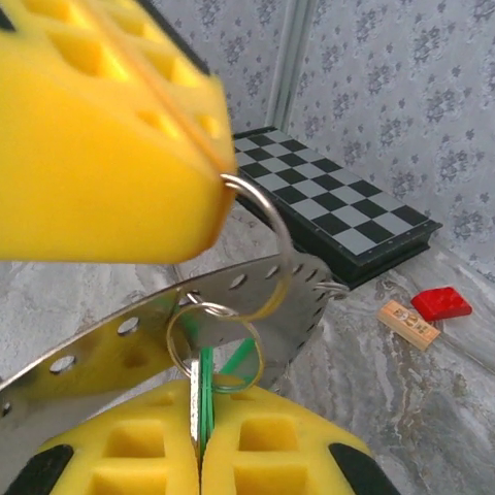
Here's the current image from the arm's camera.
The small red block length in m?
approximately 0.057 m
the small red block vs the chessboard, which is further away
the chessboard
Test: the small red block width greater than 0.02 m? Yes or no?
yes
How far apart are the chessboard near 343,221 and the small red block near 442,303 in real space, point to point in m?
approximately 0.155 m
